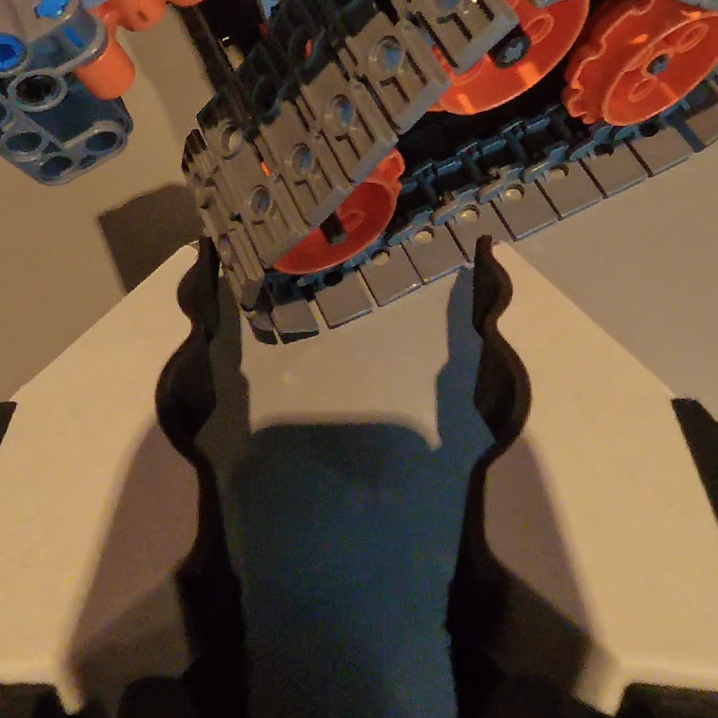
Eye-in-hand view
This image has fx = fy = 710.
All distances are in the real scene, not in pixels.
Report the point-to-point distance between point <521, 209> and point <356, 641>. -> Point <356, 641> lies at a distance from point <521, 209> of about 10.4 centimeters.
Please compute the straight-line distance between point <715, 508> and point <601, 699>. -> A straight line from point <715, 508> to point <601, 699> would be 2.5 centimeters long.
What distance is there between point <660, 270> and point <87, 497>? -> The actual distance between point <660, 270> and point <87, 497> is close to 13.7 centimeters.
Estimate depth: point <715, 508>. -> Point <715, 508> sits 7.9 centimeters from the camera.
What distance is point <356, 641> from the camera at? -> Point <356, 641> appears at a camera distance of 15.1 centimeters.
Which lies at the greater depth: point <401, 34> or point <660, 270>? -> Between point <401, 34> and point <660, 270>, the object deeper in the scene is point <660, 270>.
